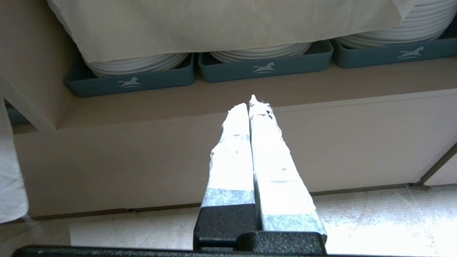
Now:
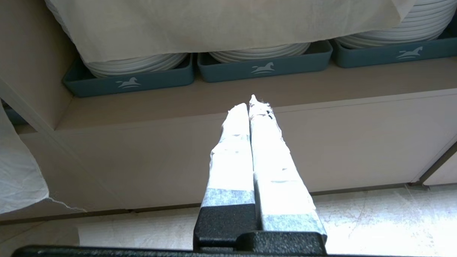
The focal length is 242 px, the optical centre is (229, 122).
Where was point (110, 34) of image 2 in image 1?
[111, 33]
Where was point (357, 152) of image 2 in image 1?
[358, 152]
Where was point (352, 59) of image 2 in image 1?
[353, 59]
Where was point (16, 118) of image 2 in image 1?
[17, 117]
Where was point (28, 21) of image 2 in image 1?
[30, 21]
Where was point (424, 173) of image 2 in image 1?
[425, 174]
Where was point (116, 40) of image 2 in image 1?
[117, 40]
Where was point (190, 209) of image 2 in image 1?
[190, 209]
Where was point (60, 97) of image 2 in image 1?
[62, 97]
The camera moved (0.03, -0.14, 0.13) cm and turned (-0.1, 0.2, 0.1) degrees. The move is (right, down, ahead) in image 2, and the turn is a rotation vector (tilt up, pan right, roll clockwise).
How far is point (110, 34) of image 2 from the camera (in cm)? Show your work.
Match in image 1: (111, 33)
Lens distortion: small
Corrected for the turn = (111, 33) rotated by (0.1, -0.2, -0.1) degrees = (110, 33)
Shift in y = 33 - 34 = -1 px, too small to triangulate
Estimated depth ≈ 39.2 cm
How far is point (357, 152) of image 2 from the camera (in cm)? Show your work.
Match in image 1: (358, 152)
Lens distortion: small
Corrected for the turn = (358, 152) rotated by (0.1, -0.2, -0.1) degrees = (357, 151)
Shift in y = 151 - 152 = -1 px, too small to triangulate
Estimated depth ≈ 53.9 cm
